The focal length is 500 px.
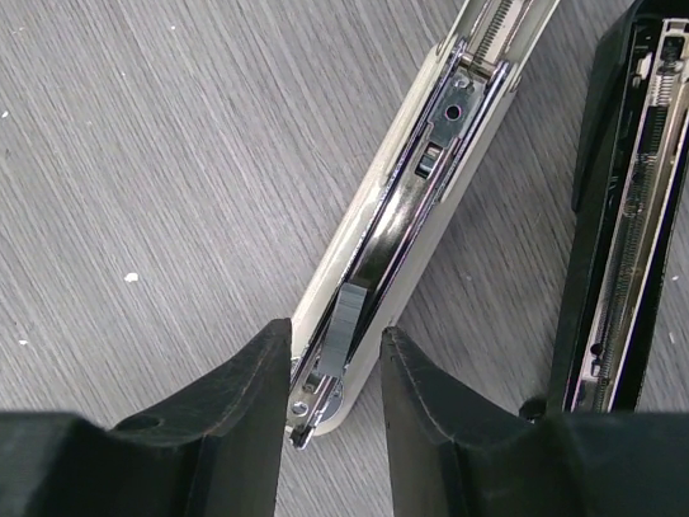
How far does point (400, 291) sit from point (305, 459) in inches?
3.47

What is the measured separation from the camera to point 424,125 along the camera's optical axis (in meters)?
0.15

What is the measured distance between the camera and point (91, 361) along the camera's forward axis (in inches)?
8.27

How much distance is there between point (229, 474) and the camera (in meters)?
0.07

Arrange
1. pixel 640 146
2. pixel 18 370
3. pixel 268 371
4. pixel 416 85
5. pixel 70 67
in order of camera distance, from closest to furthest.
1. pixel 268 371
2. pixel 640 146
3. pixel 416 85
4. pixel 70 67
5. pixel 18 370

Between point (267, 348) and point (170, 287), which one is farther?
point (170, 287)

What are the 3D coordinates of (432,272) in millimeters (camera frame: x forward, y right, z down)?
(183, 32, 5)

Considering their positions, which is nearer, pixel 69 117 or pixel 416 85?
pixel 416 85

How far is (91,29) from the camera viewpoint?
0.610 ft

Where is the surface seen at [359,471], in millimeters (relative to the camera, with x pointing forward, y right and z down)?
(201, 6, 88)

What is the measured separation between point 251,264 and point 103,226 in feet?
0.21

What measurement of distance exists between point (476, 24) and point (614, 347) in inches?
4.23

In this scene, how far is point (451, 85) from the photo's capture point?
5.73 inches

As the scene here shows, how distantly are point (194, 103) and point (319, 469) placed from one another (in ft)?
0.50

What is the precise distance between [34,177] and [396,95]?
0.15 meters

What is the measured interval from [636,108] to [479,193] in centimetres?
5.3

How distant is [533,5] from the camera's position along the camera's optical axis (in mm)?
144

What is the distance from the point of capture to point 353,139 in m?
0.18

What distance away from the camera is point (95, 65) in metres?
0.19

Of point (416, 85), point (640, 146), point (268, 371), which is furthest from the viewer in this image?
point (416, 85)

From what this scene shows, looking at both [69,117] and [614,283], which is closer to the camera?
[614,283]

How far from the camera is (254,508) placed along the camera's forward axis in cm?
9.1

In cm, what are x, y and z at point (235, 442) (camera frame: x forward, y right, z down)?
(7.4, -1.6, 2.8)
